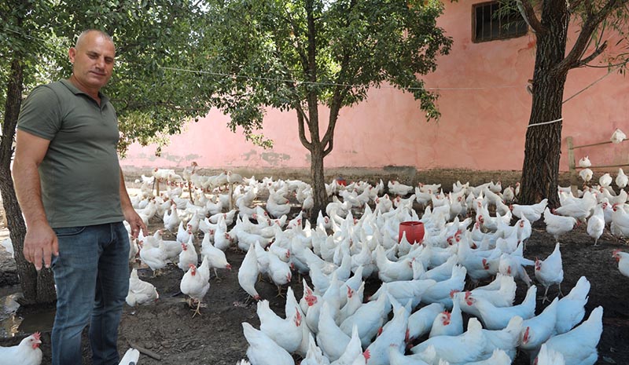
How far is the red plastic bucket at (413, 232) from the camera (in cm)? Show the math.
Edges: (398, 232), (424, 232)
Actual span ≈ 31.1 cm
Span in pixels = 424 - 398 = 26 px
Focal length ≈ 390 px
Distance from the camera = focal length · actual span / span in pixels = 390 · 31.1 / 26 = 466.5 cm
